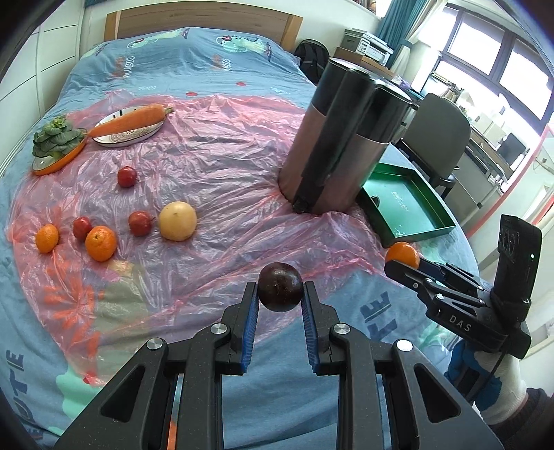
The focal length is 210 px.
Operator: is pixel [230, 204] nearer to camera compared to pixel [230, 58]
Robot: yep
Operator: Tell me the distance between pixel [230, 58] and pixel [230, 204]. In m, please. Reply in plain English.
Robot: The 3D distance between pixel [230, 58] and pixel [230, 204] comes to 1.092 m.
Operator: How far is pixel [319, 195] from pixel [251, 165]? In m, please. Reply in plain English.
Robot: Taking depth into account, pixel [319, 195] and pixel [251, 165] are 0.133 m apart.
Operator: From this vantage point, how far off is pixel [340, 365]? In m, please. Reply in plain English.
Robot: Judging by eye, pixel [340, 365] is 0.064 m from the camera.
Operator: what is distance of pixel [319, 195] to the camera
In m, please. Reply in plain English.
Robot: Along the camera's viewing axis, pixel [319, 195] is 0.315 m out.
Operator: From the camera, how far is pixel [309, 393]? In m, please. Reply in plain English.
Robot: Pixel [309, 393] appears at a camera distance of 0.184 m.
